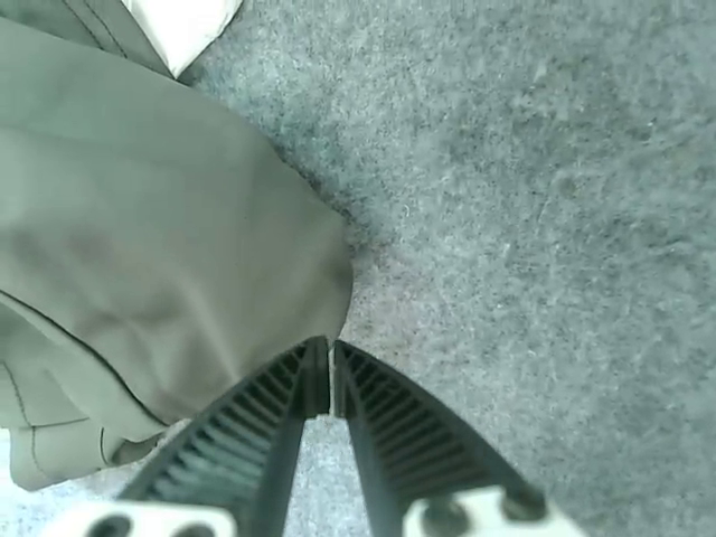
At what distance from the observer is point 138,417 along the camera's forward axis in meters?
0.172

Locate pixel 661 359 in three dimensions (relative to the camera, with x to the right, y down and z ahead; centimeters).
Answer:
(12.3, 3.7, 19.9)

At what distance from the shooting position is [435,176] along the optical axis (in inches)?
7.45

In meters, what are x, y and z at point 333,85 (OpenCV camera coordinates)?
(-0.005, -0.064, 0.182)

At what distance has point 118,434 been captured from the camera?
181mm

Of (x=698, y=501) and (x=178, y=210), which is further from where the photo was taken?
(x=698, y=501)

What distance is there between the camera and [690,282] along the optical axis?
0.193 m

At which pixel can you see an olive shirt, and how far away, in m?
[147,224], 0.142 m

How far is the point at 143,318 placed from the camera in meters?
0.154

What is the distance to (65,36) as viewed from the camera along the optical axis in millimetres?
176

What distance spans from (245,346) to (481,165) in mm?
106

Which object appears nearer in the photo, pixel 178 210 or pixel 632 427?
pixel 178 210

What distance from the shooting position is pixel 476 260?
0.196 meters

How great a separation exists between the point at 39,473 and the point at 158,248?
11.6cm

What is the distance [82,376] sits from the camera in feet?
0.553

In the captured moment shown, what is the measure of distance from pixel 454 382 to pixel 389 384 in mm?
97

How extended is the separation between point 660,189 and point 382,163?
0.102 metres
